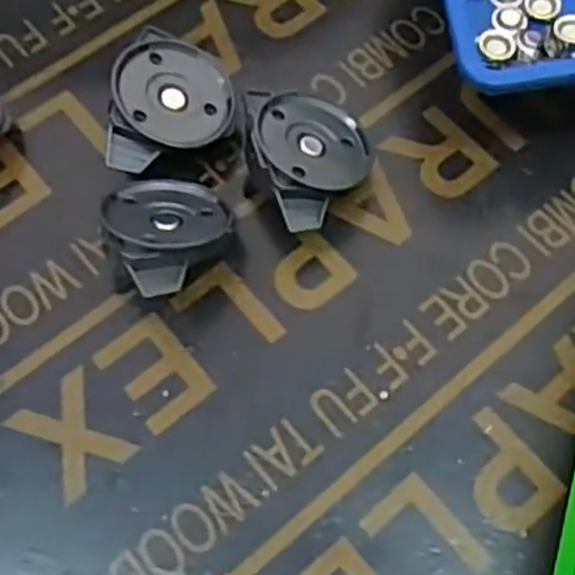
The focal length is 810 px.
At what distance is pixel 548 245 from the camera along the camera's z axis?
0.282 metres

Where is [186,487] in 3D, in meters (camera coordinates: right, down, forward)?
(-0.031, 0.062, 0.252)

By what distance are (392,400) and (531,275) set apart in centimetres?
6.7

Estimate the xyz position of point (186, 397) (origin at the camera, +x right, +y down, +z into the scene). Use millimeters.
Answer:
(-33, 36, 265)

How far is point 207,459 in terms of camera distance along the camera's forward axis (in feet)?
0.839

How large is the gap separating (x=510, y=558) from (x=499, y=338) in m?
0.071

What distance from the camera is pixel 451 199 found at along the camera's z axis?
0.292 metres

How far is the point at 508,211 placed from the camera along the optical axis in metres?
0.289

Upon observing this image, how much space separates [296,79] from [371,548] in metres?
0.178

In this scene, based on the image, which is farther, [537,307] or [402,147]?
[402,147]

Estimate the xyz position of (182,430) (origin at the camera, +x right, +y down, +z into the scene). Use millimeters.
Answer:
(-33, 46, 261)

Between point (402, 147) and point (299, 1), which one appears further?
point (299, 1)

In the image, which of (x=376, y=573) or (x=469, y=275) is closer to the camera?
(x=376, y=573)

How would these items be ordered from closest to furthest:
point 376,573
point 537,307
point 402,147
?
point 376,573
point 537,307
point 402,147

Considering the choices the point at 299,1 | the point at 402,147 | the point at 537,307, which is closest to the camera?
the point at 537,307

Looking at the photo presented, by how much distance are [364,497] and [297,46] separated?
0.593ft

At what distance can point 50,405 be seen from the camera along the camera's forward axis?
267 millimetres

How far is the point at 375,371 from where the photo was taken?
0.266 m

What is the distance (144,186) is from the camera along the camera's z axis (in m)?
0.279

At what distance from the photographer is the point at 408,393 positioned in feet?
0.857

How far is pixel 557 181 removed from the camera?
0.961ft

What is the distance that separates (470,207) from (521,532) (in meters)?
0.115
